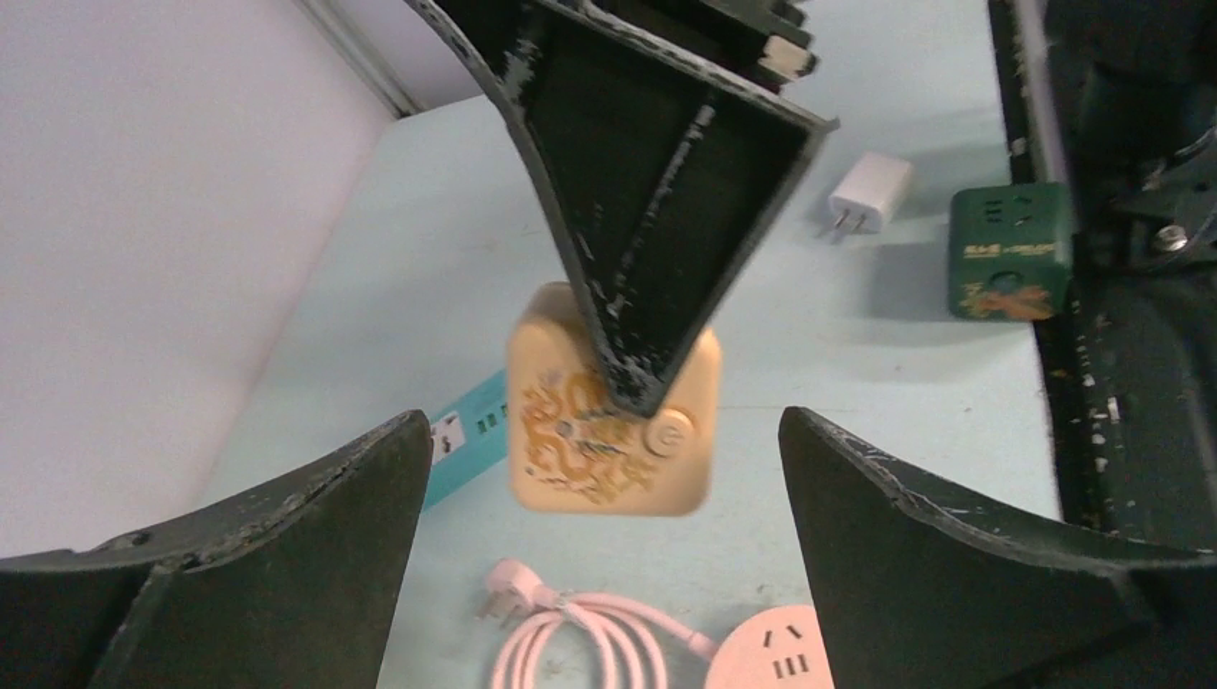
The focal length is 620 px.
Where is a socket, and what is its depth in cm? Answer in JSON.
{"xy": [771, 656], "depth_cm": 30.1}
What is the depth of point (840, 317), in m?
0.409
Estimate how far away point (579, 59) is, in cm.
12.5
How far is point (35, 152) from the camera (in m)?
0.515
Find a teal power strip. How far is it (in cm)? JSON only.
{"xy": [471, 422], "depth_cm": 46.2}
